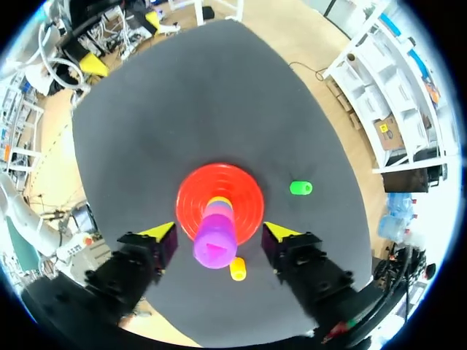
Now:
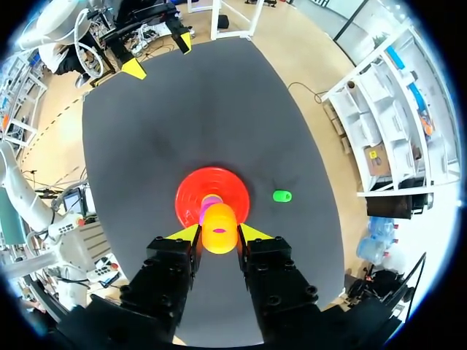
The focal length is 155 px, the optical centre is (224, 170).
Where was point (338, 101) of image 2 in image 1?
[341, 76]
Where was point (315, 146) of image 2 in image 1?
[329, 125]
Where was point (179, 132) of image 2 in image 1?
[173, 130]
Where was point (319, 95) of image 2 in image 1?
[320, 73]
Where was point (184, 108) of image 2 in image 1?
[174, 103]
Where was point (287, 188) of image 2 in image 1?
[305, 178]
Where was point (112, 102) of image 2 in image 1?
[99, 112]
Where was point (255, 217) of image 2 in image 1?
[273, 214]
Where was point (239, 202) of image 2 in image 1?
[251, 199]
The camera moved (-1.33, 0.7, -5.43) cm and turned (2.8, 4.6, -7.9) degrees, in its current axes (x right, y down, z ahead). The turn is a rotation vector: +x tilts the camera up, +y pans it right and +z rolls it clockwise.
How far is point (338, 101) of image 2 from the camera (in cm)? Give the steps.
Same point in image 1: (341, 76)
Lens distortion: too large to triangulate
Estimated depth ≈ 107.6 cm
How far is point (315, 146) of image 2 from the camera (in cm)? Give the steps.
Same point in image 1: (329, 125)
Lens distortion: too large to triangulate
Estimated depth ≈ 40.1 cm
